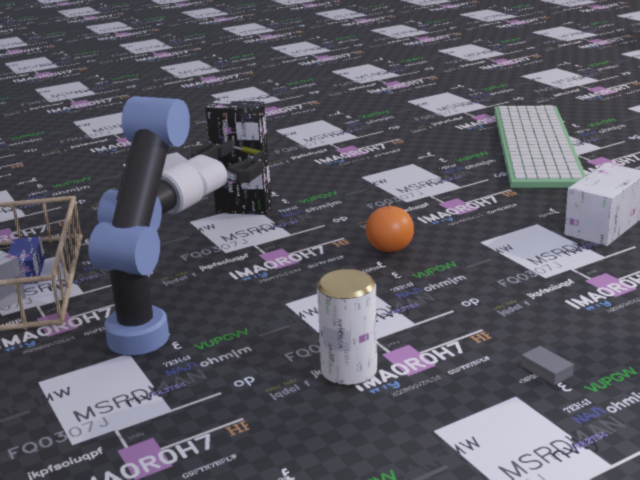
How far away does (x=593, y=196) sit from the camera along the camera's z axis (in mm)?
1340

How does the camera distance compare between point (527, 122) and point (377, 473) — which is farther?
point (527, 122)

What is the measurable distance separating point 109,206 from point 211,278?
0.190m

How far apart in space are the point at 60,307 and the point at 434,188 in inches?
26.50

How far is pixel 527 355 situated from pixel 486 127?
0.892m

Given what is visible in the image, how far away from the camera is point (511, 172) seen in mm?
1604

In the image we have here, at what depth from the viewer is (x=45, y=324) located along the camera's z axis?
1209 millimetres

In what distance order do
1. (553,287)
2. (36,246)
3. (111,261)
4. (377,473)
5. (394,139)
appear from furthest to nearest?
(394,139) → (36,246) → (553,287) → (111,261) → (377,473)

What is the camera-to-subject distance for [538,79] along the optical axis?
2180 millimetres

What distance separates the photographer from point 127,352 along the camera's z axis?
3.709 ft

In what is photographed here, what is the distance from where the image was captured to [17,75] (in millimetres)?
2440

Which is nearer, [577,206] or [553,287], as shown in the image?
[553,287]

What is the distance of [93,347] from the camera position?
45.66 inches

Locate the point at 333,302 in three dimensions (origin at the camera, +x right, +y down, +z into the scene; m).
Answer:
(0.015, 0.069, 1.009)

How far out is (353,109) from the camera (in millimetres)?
2029

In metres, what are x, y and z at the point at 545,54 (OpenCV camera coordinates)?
(0.591, -0.486, 2.390)

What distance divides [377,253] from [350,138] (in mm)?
534
